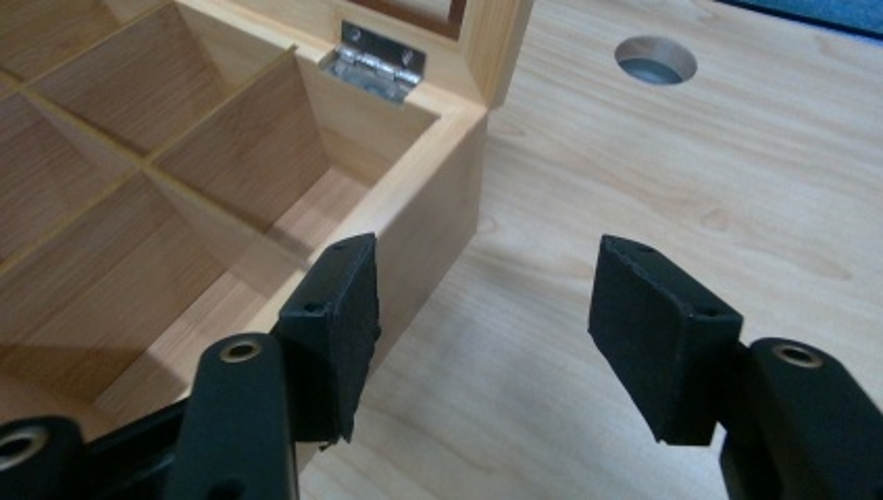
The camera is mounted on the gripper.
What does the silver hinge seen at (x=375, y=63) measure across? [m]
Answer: 0.019 m
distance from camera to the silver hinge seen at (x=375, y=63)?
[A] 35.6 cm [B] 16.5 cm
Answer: [B] 16.5 cm
